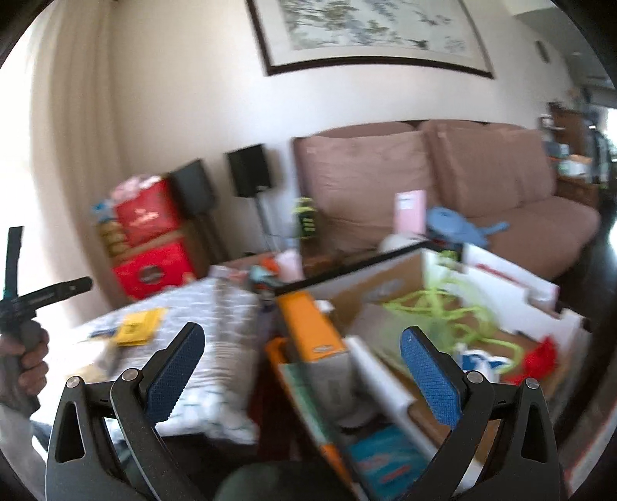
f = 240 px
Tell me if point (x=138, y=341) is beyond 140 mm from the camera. Yes
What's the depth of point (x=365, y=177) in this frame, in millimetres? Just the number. 883
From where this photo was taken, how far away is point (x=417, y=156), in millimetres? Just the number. 893
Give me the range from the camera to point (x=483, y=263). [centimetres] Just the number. 25.6
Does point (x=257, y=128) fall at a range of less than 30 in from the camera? No
